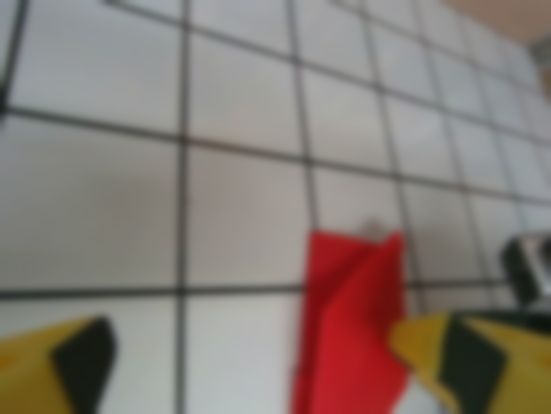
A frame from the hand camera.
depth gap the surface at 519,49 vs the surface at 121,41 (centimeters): 34.2
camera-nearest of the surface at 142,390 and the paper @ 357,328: surface at 142,390
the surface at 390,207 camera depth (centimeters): 30.3
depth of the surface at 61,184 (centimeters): 18.8
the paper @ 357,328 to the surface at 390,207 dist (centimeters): 12.0
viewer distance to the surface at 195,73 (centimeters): 25.2
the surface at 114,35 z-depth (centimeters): 23.1
